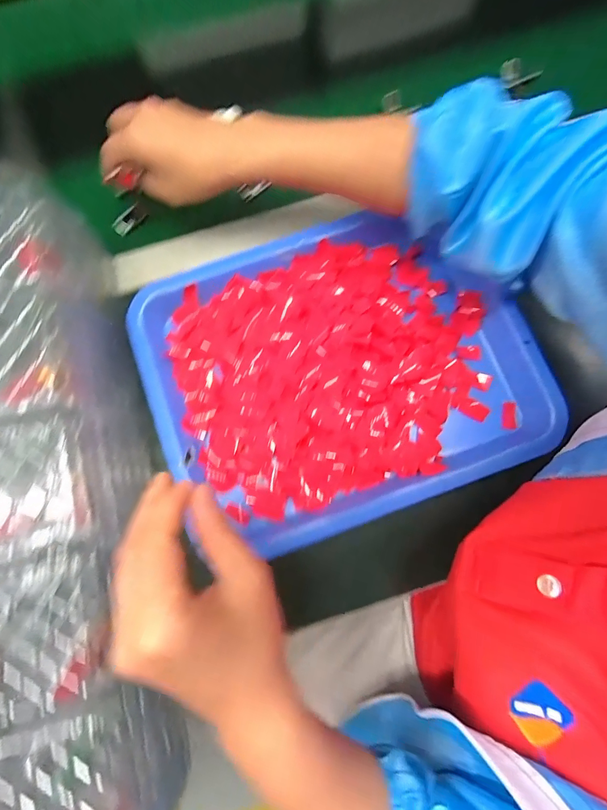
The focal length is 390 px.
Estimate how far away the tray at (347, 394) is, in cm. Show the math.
Opposite edges: (159, 443), (516, 305)
Physical size ≈ 34.6 cm
Size in pixels = √((516 − 159)² + (443 − 305)²) = 383 px
Depth = focal length × physical size ÷ size in pixels = 390 × 34.6 ÷ 383 = 35.2 cm
